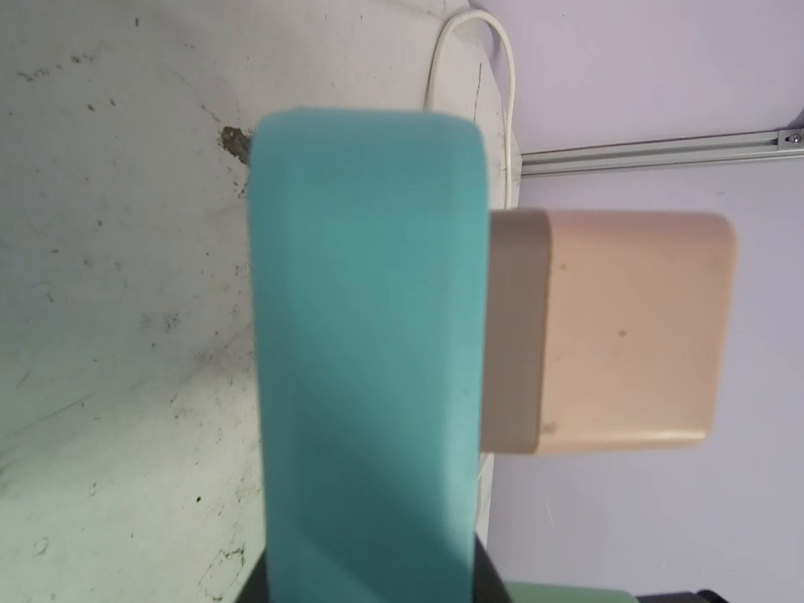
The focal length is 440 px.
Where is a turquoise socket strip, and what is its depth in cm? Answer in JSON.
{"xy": [366, 194], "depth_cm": 5.3}
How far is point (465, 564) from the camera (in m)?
0.06
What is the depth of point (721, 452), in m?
0.62
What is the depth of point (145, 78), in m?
0.15
